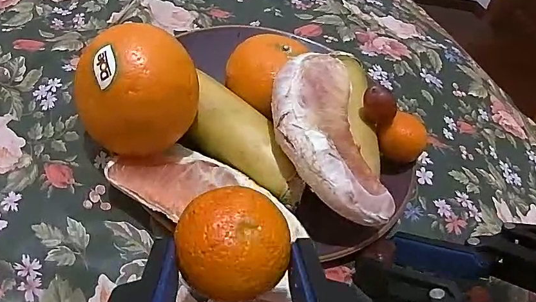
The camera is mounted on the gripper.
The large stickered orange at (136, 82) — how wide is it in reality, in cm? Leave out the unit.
6.2
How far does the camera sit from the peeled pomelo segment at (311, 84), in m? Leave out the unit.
0.204
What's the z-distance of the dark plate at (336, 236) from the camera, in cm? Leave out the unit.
19.9
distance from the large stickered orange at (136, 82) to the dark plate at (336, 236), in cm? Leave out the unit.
12.5
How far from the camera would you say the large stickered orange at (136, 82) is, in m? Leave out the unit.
0.169
